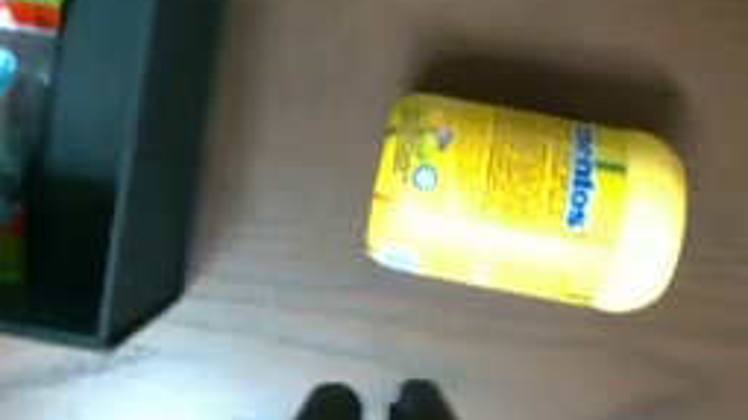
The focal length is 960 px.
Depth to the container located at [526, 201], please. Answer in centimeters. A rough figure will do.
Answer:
28
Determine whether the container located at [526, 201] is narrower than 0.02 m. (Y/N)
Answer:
N
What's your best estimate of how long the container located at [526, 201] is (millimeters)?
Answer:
91
